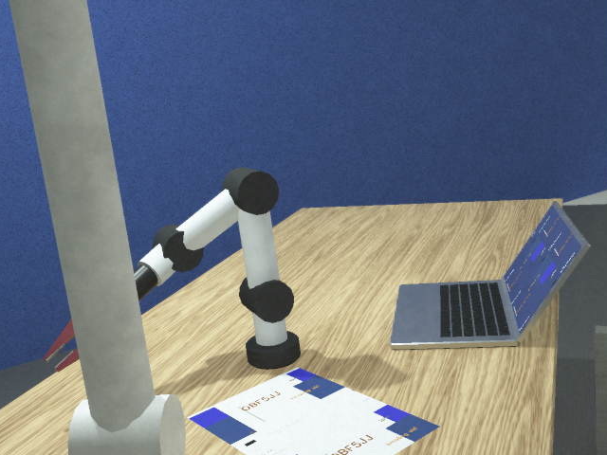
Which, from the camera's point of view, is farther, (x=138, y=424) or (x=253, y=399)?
(x=253, y=399)

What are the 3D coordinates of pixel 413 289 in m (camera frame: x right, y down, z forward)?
(0.223, 0.125, 1.416)

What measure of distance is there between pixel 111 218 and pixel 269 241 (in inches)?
18.42

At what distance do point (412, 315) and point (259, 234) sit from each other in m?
0.350

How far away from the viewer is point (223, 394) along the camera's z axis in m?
1.079

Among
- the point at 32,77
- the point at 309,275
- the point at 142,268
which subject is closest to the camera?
the point at 32,77

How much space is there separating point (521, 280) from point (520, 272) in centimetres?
3.5

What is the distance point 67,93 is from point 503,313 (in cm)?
86.9

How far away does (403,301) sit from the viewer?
4.441 ft

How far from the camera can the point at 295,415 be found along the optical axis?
3.248ft

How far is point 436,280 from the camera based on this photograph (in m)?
1.494

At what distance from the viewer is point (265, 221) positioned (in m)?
1.114

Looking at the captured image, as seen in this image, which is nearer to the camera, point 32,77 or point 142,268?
point 32,77

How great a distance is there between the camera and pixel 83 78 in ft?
2.121

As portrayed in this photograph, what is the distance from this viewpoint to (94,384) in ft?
2.310

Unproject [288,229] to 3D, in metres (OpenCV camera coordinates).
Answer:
(-0.044, 0.007, 2.099)

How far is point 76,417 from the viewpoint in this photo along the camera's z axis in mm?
727

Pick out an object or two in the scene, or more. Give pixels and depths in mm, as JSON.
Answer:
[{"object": "laptop", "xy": [492, 300], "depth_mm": 1307}]
